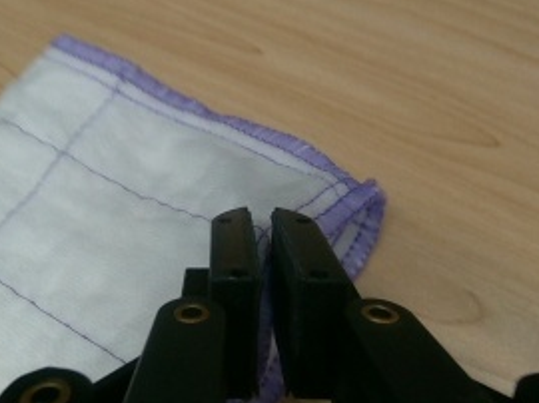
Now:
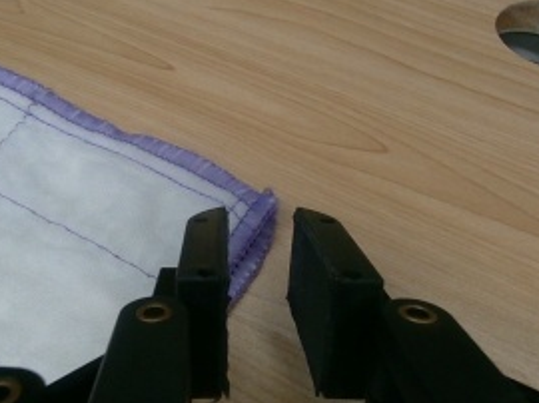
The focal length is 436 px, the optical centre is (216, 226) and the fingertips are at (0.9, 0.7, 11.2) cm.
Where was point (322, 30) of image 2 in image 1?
[421, 14]
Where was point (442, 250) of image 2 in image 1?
out of view
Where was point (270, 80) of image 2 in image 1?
[366, 67]
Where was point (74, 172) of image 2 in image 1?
[165, 149]
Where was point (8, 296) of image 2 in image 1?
[103, 269]
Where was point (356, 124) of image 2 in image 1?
[463, 115]
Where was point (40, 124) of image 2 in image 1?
[129, 102]
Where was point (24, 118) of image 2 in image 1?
[113, 96]
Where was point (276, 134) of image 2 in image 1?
[375, 124]
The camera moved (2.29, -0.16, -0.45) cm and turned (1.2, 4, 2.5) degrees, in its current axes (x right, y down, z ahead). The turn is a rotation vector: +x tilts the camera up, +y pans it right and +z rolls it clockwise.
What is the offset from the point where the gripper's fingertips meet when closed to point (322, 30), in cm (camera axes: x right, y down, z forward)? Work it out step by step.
Same point in image 1: (421, 14)
Lens distortion: small
With the camera's turn undone = (421, 14) rotated by (-1.2, -4, -2.5) degrees = (374, 23)
Shift in x = 374 - 322 = 52 px
Pixels from centre = 374 - 216 = 158 px
Depth = (focal length * move right - pixels from centre * move ahead) / shift = (436 * 2.29 - 158 * (-0.45)) / 52 = (998.44 - (-71.1)) / 52 = 1069.54 / 52 = 20.6 cm
Right of the camera = (x - centre x) * depth / focal length = (322 - 216) * 20.6 / 436 = 5.0 cm
Down from the camera = (y - centre y) * depth / focal length = (30 - 226) * 20.6 / 436 = -9.3 cm
Offset = (right, down, depth) - fingertips = (5.0, -9.3, 20.6) - (0.9, 0.7, 11.2) = (4.1, -10.0, 9.4) cm
Would the fingertips close on that exact spot? no
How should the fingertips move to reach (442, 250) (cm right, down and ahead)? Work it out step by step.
Same point in image 1: out of view, so can't triangulate
Depth ≈ 14.4 cm
Right of the camera = (x - centre x) * depth / focal length = (442 - 216) * 14.4 / 436 = 7.5 cm
Down from the camera = (y - centre y) * depth / focal length = (250 - 226) * 14.4 / 436 = 0.8 cm
Offset = (right, down, depth) - fingertips = (7.5, 0.8, 14.4) - (0.9, 0.7, 11.2) = (6.6, 0.1, 3.2) cm
Would the fingertips close on that exact spot? no
